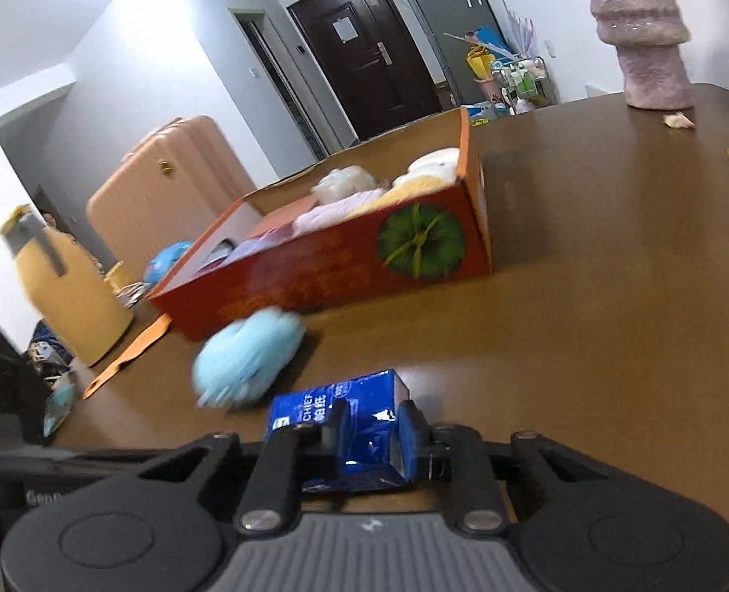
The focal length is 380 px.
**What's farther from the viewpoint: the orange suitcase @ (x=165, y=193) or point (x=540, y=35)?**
point (x=540, y=35)

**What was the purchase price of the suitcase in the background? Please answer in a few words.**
The photo cannot show that.

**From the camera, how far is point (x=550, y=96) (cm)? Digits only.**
156.1

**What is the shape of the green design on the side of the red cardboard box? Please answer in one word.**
Round

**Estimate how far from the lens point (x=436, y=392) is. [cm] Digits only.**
18.9

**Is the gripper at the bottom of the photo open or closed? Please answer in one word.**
Open

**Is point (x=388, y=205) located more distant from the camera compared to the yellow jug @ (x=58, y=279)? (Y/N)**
N.

